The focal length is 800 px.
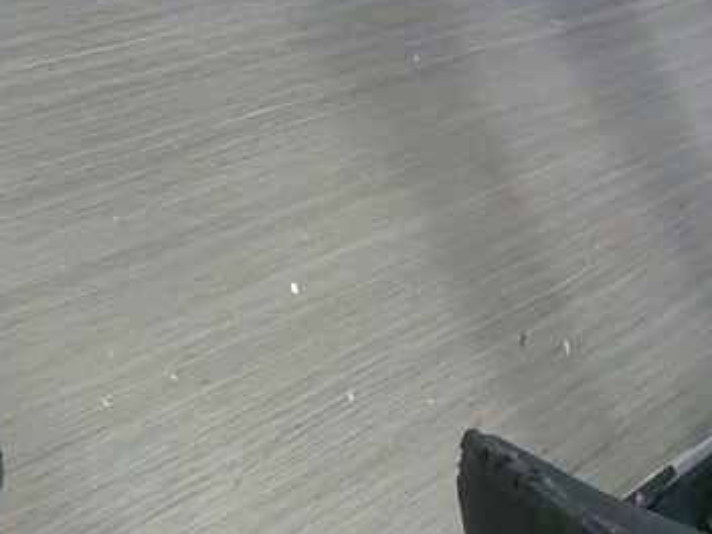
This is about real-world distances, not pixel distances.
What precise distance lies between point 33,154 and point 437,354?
9.11 inches

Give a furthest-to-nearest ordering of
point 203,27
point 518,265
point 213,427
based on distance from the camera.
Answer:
point 518,265 > point 203,27 > point 213,427

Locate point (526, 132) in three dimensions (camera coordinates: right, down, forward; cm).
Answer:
(10.4, -8.2, 52.4)

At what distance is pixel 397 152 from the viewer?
46.2cm

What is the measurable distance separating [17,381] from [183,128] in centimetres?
14.9

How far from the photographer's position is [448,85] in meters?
0.498

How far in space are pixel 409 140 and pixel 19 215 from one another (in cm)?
22.7

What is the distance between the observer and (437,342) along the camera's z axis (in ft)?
1.445

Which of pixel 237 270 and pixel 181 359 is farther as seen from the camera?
pixel 237 270

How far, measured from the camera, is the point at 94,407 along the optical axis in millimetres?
328

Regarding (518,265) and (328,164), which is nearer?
(328,164)

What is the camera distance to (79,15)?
1.239ft

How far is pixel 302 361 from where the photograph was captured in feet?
1.283

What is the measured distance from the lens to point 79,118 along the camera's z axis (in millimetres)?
363

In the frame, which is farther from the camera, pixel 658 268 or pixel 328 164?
pixel 658 268

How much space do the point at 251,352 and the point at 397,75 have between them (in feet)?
0.639

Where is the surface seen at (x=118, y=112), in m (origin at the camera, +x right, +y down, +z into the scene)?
(-0.113, -0.074, 0.374)

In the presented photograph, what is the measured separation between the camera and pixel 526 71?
54.0 cm

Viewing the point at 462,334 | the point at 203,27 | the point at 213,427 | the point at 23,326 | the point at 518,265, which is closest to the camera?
the point at 23,326

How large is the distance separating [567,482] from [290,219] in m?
0.306

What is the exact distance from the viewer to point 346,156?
44.1 centimetres

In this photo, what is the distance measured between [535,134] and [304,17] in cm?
16.8

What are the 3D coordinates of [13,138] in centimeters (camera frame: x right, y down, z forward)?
(-15.2, -5.8, 34.2)
